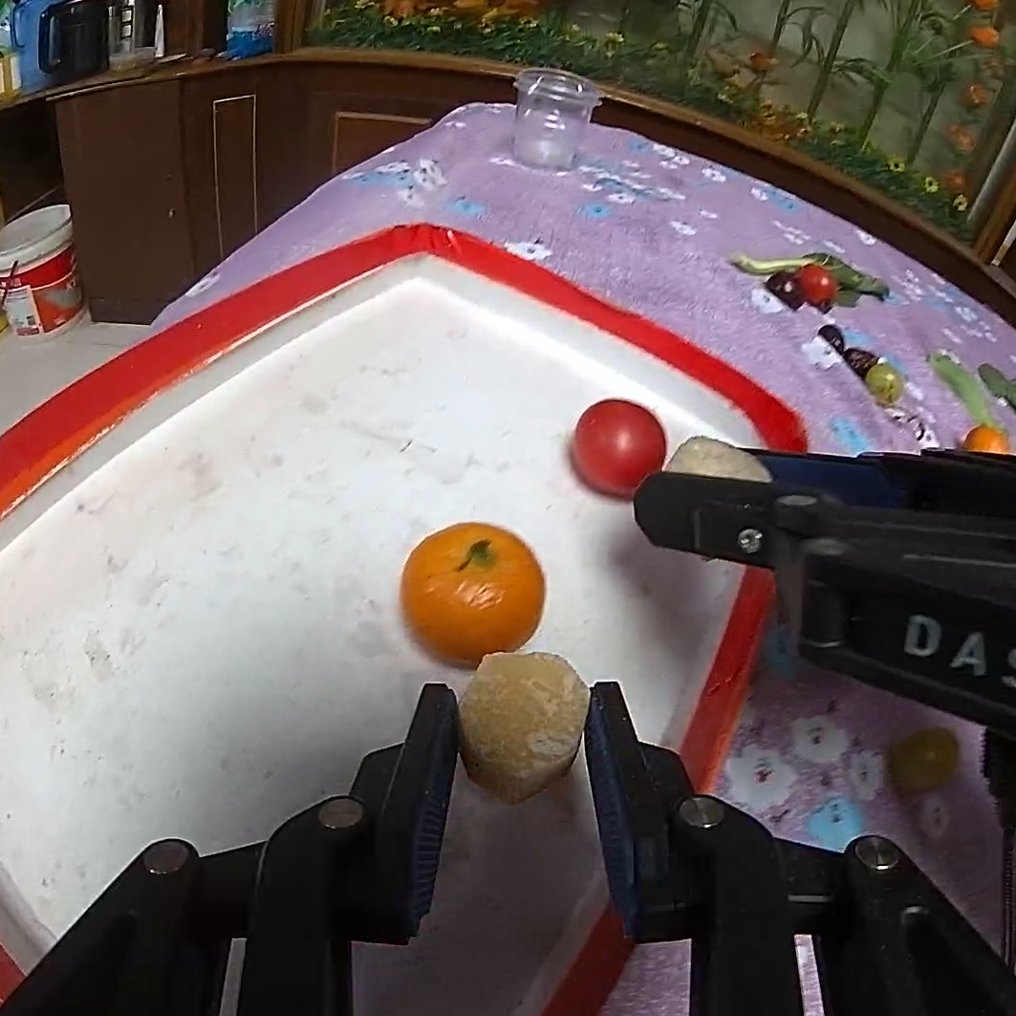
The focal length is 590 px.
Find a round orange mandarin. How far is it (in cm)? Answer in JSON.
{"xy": [472, 604], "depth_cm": 13.1}
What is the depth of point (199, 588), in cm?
14.4
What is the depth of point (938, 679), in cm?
6.0
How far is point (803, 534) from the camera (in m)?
0.096
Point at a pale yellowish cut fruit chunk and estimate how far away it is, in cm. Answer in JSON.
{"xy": [522, 736], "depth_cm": 10.9}
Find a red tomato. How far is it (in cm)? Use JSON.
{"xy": [617, 446], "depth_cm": 18.2}
